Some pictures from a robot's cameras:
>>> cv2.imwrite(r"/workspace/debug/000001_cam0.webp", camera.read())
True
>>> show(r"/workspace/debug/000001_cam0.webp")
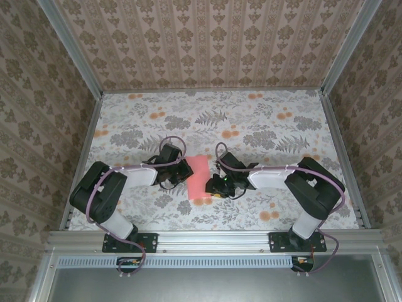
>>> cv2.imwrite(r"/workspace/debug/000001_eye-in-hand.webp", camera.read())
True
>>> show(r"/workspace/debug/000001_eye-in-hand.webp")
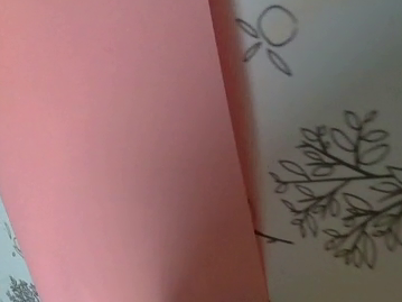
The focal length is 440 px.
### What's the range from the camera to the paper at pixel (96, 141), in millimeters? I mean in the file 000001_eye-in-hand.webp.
97

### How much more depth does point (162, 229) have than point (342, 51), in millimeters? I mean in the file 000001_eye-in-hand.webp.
36

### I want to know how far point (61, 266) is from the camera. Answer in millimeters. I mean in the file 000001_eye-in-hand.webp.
132

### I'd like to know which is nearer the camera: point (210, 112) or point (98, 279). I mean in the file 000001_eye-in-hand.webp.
point (210, 112)

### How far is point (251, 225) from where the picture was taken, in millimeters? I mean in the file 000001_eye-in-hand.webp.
80

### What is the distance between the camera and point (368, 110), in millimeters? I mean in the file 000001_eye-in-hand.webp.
59

